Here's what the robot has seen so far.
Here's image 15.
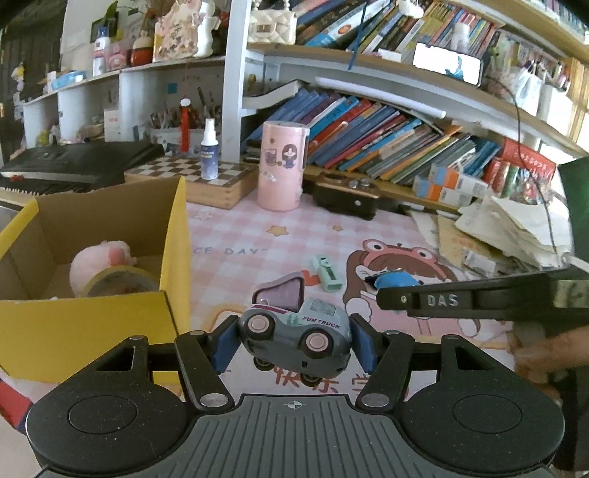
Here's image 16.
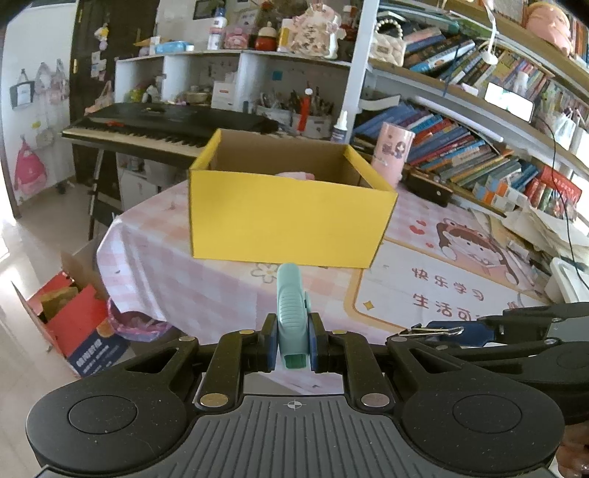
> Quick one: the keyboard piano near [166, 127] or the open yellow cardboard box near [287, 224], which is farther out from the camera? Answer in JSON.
{"result": "keyboard piano"}
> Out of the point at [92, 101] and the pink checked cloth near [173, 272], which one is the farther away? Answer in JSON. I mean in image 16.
{"result": "point at [92, 101]"}
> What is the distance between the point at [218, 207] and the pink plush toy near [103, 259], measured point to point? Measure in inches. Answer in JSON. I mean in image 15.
{"result_in": 11.4}
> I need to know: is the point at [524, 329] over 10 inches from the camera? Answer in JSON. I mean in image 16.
{"result": false}
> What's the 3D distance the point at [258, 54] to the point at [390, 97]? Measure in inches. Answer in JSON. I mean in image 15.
{"result_in": 12.8}
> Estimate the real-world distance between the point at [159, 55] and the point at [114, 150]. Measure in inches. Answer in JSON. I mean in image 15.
{"result_in": 11.7}
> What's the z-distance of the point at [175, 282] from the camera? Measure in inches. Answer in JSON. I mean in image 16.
{"result_in": 14.4}
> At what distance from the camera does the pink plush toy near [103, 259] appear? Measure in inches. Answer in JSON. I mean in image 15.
{"result_in": 8.9}
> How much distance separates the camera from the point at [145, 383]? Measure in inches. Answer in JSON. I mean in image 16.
{"result_in": 2.4}
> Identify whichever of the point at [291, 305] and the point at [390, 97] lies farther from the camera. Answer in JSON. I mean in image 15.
{"result": "point at [390, 97]"}
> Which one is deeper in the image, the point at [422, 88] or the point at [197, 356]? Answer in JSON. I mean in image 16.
{"result": "point at [422, 88]"}
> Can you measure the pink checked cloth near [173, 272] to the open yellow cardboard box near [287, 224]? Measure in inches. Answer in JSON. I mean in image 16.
{"result_in": 7.0}
